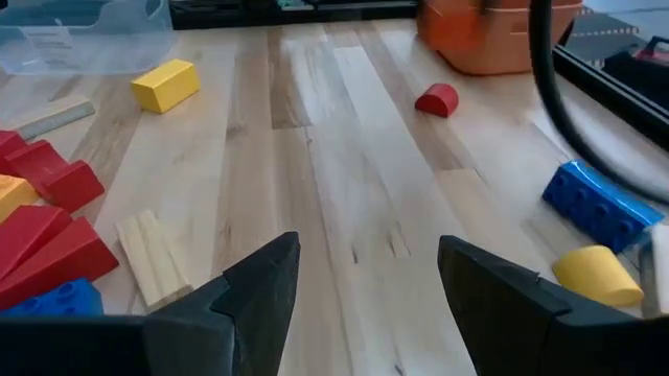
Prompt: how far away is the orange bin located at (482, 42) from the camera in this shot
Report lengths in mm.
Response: approx. 377 mm

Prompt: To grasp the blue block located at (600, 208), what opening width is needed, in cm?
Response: approx. 3.7 cm

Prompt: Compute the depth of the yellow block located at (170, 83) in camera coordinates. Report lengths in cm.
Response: approx. 34.5 cm

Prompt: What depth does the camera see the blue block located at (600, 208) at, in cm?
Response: approx. 22.7 cm

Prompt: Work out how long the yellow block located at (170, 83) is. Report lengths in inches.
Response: approx. 2.6 in

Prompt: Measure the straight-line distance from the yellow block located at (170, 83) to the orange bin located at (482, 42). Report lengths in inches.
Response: approx. 13.3 in

